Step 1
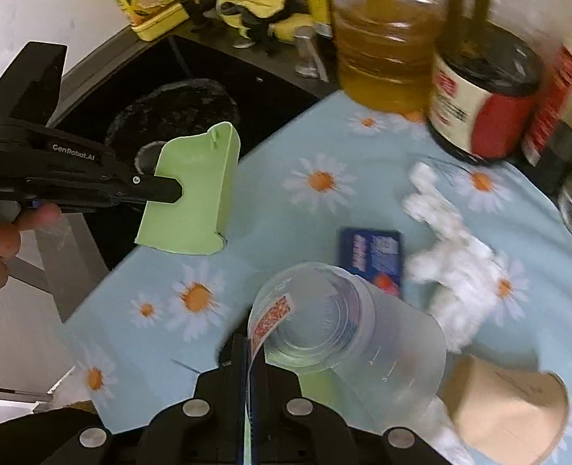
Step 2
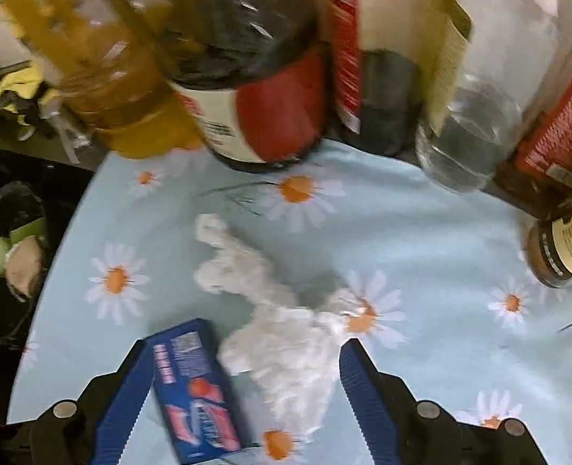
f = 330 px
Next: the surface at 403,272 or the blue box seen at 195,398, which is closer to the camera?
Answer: the blue box seen at 195,398
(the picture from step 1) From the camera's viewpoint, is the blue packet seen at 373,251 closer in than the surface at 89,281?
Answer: yes
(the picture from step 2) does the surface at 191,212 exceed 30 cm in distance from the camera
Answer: no
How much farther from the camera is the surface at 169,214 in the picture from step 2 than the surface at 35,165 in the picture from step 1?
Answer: 10.8 cm
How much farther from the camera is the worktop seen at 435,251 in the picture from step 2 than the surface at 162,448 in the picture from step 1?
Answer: 15.2 cm
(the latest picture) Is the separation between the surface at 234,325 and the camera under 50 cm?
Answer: yes
